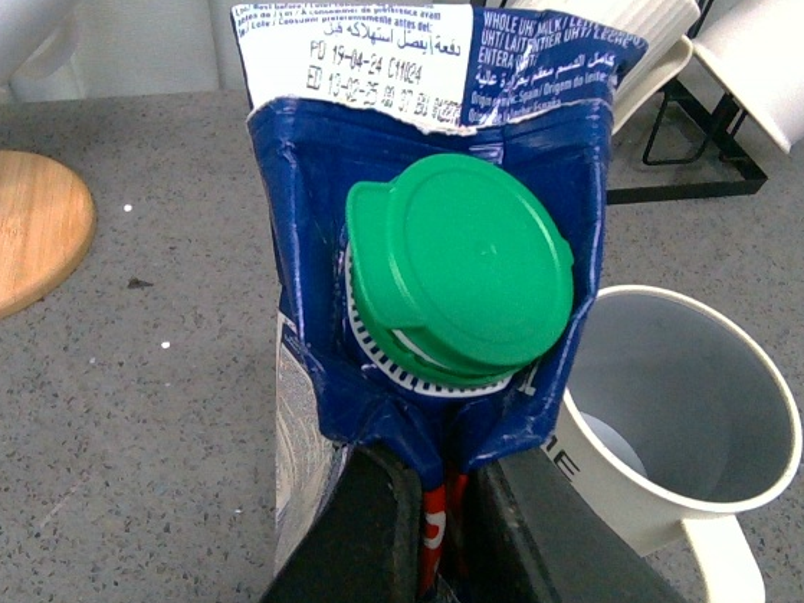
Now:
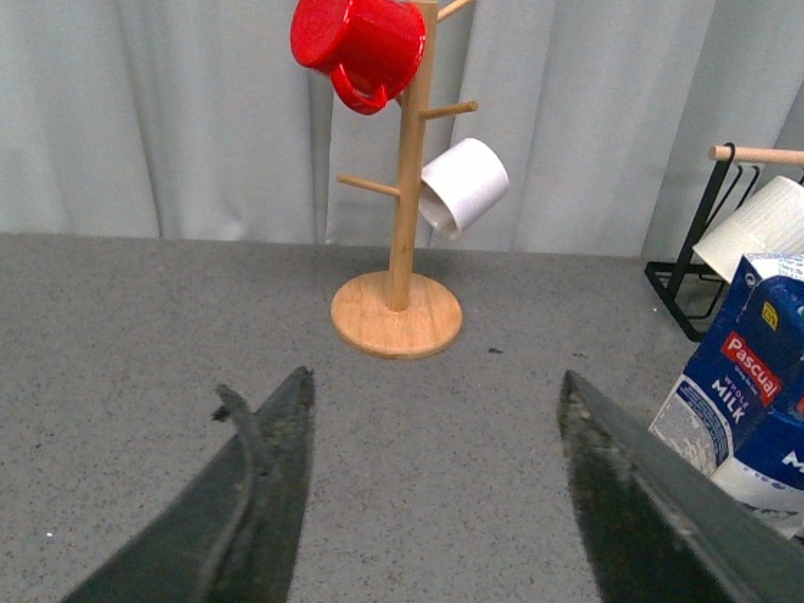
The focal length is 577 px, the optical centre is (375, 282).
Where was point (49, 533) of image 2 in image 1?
out of view
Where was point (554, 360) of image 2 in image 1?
[242, 285]
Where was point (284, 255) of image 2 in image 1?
out of view
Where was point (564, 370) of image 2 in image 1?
[256, 302]
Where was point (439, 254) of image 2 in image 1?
[95, 106]
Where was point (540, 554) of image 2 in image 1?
out of view
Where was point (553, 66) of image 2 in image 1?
out of view
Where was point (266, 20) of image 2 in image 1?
out of view
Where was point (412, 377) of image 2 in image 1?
out of view
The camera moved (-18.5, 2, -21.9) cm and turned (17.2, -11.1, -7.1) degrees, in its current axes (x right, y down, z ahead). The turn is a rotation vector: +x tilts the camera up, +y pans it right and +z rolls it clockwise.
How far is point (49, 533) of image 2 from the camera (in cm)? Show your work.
Match in image 1: out of view, so can't triangulate
Estimated depth: about 36.3 cm
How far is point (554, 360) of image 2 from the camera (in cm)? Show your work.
Match in image 1: (242, 285)
Lens distortion: small
Without the rotation = (242, 285) rotated by (-17.2, 11.1, 7.1) degrees = (343, 451)
Disparity in x = 343 - 554 = -211 px
Pixels from centre = 343 - 375 = -32 px
Depth = (focal length * move right - pixels from centre * move ahead) / disparity = (577 * (-18.5) - (-32) * (-21.9)) / (-211) = (-10674.5 - 700.8) / (-211) = -11375.3 / (-211) = 53.9 cm
